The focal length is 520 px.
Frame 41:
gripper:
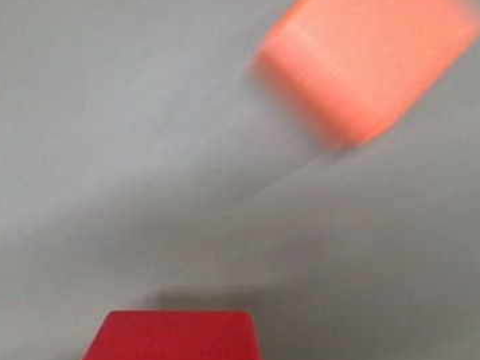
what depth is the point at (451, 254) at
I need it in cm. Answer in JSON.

{"result_cm": 21.5}

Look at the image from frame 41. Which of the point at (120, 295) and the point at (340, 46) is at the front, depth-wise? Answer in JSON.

{"result": "point at (340, 46)"}

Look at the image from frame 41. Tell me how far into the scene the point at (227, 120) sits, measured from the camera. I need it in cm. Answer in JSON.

{"result_cm": 20.4}

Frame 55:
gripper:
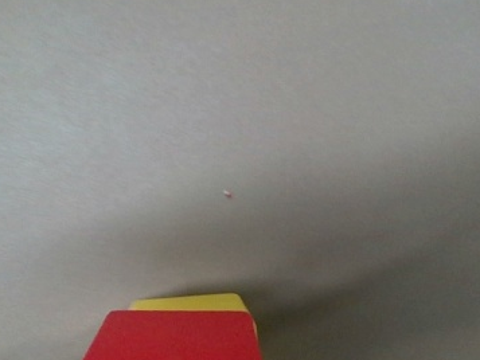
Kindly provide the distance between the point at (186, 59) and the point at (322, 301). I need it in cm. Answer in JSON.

{"result_cm": 12.5}

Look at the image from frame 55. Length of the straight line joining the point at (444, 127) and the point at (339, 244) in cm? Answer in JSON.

{"result_cm": 7.1}

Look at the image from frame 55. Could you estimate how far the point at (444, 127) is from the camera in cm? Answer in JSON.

{"result_cm": 24.6}

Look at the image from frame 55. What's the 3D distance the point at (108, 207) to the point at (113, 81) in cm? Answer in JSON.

{"result_cm": 5.4}

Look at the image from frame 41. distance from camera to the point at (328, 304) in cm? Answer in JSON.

{"result_cm": 21.1}

